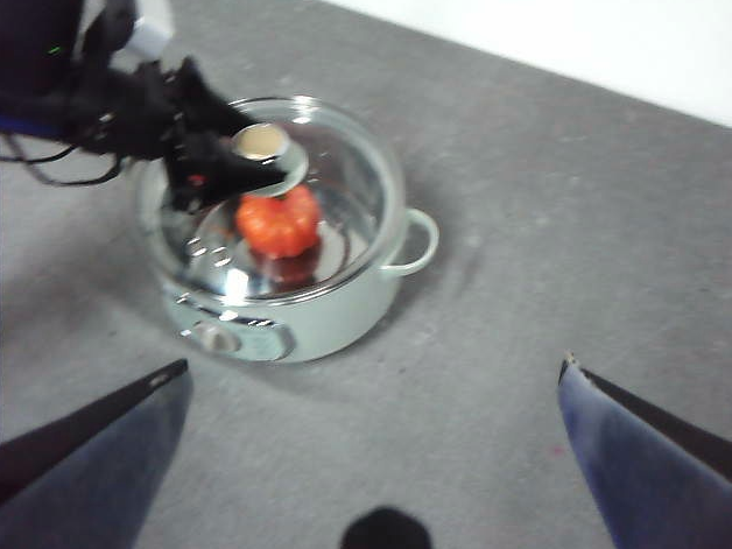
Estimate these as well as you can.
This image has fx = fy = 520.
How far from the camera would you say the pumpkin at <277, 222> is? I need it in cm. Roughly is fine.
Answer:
That's 49 cm.
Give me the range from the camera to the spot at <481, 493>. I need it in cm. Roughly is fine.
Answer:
The camera is 47 cm from the spot at <481, 493>.
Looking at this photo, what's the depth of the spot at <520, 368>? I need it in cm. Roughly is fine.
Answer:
Roughly 53 cm.
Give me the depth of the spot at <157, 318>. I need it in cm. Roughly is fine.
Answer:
About 56 cm.
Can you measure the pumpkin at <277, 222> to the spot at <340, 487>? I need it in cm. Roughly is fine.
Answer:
Around 25 cm.
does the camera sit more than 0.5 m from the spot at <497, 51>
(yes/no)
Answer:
yes
